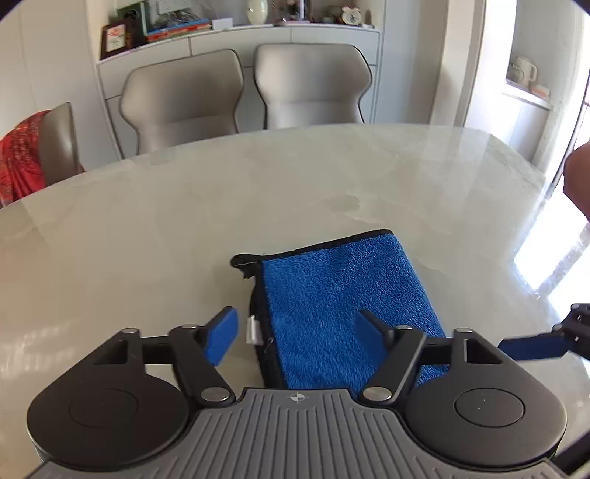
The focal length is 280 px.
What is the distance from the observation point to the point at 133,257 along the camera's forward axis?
11.03 inches

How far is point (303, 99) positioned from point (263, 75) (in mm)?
189

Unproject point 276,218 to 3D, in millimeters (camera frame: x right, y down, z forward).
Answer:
(-21, -34, 321)

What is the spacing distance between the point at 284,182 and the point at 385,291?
22.1 centimetres

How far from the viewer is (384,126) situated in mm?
528

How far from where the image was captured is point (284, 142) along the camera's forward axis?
0.46 meters

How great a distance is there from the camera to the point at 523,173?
439 mm

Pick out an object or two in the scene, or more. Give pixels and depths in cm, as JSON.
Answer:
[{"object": "table", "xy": [184, 228], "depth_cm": 31.1}, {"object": "folded towel", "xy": [343, 299], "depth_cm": 21.5}]

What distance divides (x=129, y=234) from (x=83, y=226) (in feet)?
0.34

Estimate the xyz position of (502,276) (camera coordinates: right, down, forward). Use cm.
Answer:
(24.6, 3.4, 25.6)

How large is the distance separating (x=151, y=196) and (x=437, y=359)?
1.308 feet

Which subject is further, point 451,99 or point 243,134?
point 451,99

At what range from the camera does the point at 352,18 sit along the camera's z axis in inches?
37.10

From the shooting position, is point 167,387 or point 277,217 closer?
point 167,387

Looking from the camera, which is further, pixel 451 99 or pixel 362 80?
pixel 451 99

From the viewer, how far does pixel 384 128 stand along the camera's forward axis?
1.696 feet

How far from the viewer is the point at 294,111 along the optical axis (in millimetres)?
972

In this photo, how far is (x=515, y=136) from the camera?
1.39 meters
